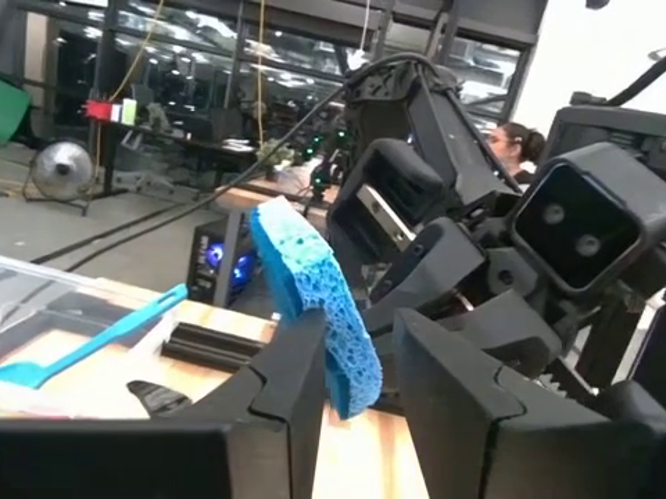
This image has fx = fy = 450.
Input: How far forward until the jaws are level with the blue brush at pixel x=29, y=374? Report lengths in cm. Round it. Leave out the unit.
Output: 25
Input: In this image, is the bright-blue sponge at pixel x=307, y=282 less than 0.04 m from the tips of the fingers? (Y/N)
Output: Y
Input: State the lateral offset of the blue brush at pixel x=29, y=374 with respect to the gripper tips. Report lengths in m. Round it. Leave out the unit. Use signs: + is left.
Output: +0.28
